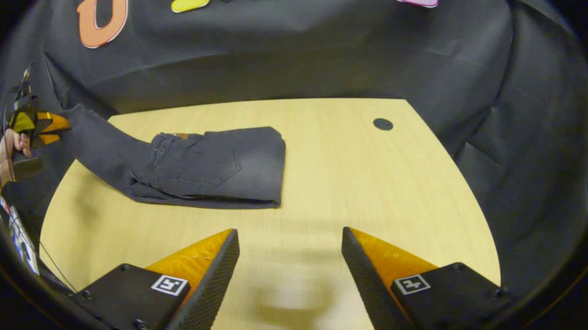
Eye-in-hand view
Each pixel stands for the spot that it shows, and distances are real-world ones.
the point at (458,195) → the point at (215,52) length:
737 mm
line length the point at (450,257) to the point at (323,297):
227 mm
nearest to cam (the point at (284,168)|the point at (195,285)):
the point at (195,285)
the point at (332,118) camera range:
549 mm
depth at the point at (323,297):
244 mm
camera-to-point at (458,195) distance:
342 mm
